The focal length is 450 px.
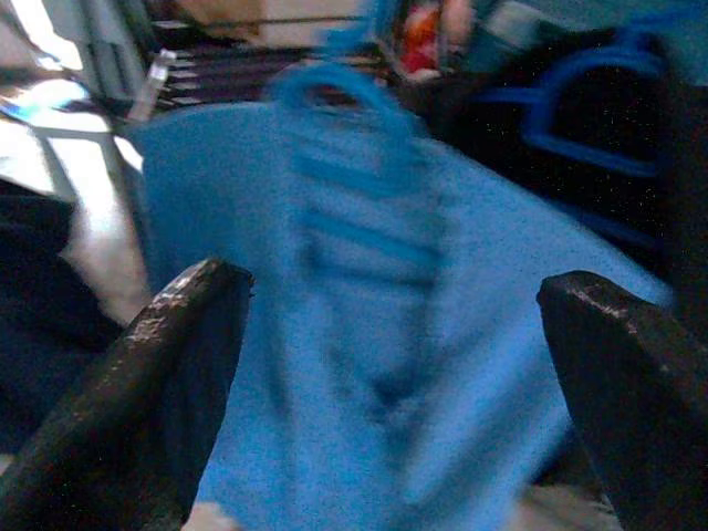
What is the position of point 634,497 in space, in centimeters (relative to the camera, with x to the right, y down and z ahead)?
(4.5, 3.8, 7.2)

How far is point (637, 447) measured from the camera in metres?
0.071

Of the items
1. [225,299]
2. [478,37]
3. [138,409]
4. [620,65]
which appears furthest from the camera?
[478,37]

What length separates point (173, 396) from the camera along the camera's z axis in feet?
0.207

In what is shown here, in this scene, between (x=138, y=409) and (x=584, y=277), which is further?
(x=584, y=277)

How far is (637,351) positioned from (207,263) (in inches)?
3.08

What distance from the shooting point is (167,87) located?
2.975 feet

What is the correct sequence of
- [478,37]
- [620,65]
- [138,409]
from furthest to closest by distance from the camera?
[478,37] > [620,65] > [138,409]

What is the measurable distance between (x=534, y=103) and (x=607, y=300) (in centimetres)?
26.2

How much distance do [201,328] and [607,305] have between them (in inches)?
2.70

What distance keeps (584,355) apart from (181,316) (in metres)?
0.072

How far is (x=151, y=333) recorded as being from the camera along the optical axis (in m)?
0.067

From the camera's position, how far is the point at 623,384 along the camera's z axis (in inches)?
2.81

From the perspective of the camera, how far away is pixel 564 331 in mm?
92

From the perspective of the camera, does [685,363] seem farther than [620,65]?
No

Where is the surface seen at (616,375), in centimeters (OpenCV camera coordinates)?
(4.3, 1.8, 7.3)

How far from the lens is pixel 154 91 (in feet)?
2.824

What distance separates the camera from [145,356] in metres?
0.063

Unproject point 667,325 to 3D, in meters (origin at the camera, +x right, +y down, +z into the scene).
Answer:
(0.050, 0.010, 0.071)

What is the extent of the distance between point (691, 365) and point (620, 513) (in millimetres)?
29

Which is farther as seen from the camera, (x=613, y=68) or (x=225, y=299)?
(x=613, y=68)

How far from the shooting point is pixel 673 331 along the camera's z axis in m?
0.070

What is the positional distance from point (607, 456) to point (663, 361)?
0.024 metres
